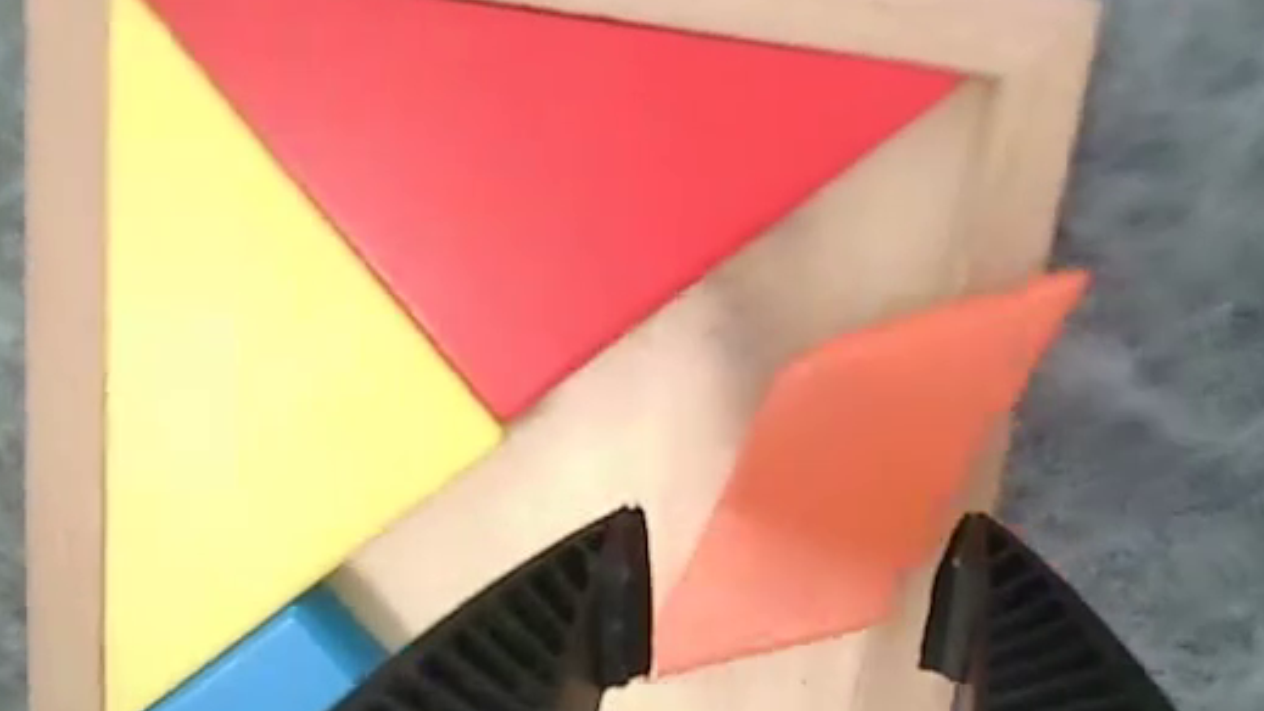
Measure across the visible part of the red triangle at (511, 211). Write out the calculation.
Physical size ≈ 4.6 cm
Edges: (484, 400), (541, 12)
Size in pixels = √((541 − 484)² + (400 − 12)²) = 392 px
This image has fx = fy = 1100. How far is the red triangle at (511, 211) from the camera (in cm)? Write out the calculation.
Distance from the camera = focal length × physical size / size in pixels = 1100 × 4.6 / 392 = 12.9 cm
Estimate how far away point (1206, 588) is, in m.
0.151
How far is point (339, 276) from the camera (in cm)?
13.1
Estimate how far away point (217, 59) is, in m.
0.125
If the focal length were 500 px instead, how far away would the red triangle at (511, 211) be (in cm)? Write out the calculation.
Distance from the camera = focal length × physical size / size in pixels = 500 × 4.6 / 392 = 5.9 cm
